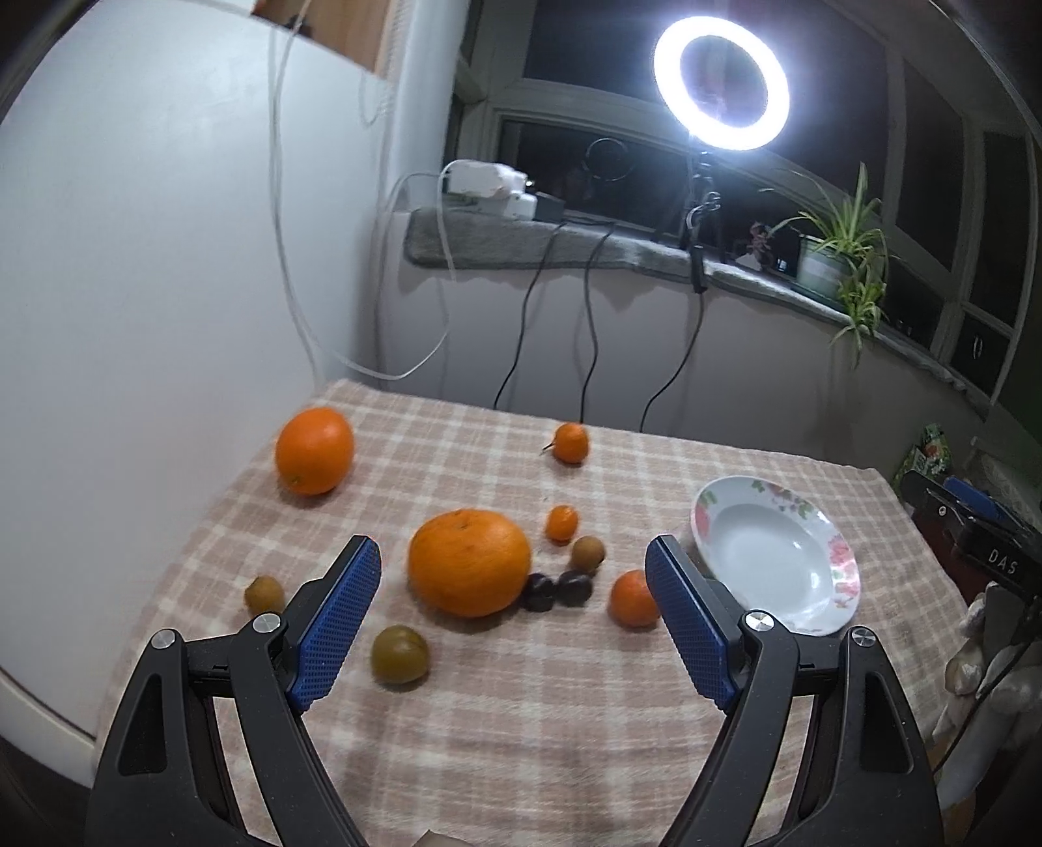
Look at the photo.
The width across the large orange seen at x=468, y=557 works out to 2.8 inches.
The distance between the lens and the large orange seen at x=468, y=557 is 8.2 inches.
